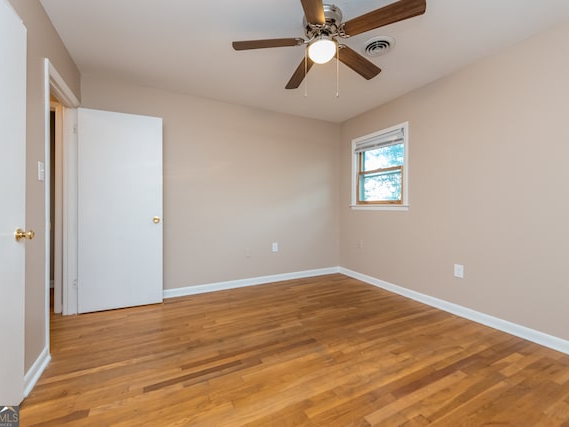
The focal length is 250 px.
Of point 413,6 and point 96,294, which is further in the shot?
point 96,294

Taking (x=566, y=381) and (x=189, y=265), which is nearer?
(x=566, y=381)

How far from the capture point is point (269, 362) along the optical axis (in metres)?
1.70

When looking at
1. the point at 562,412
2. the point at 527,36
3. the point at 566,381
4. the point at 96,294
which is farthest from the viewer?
the point at 96,294

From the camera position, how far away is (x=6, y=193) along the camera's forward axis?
44.7 inches

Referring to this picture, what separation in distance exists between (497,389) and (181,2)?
317 centimetres

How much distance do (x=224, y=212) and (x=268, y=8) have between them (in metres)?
2.20

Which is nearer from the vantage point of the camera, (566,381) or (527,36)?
(566,381)

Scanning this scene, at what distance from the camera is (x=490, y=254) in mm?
2332

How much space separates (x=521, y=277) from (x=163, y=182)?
11.9 feet

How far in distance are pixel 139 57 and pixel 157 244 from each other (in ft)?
6.09

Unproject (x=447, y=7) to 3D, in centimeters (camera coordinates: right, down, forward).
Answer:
(112, -143, 176)

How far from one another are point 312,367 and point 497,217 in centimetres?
208

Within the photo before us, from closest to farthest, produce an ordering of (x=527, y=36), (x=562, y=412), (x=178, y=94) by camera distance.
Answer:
(x=562, y=412) → (x=527, y=36) → (x=178, y=94)

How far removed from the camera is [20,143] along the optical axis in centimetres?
125

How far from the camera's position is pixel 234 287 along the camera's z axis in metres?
3.29

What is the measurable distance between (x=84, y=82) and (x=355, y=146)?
3.45 metres

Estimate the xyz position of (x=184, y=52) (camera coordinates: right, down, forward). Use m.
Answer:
(-0.91, -1.46, 2.20)

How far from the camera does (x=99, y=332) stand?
205 centimetres

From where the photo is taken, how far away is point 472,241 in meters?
2.46

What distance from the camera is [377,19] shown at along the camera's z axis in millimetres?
1492

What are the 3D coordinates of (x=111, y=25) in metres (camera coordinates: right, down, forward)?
(-1.35, -1.46, 1.87)

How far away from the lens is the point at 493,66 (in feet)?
7.51
